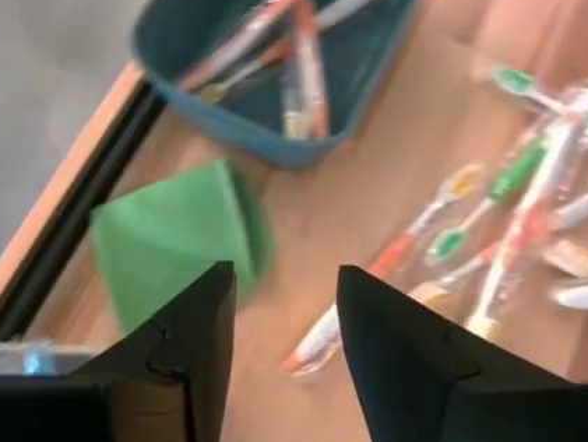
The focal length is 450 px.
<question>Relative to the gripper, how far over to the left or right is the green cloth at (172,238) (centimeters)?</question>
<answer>Left 6.0 cm</answer>
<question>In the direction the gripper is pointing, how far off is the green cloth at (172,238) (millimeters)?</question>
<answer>174 mm</answer>
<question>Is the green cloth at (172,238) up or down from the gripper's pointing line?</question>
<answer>Down</answer>
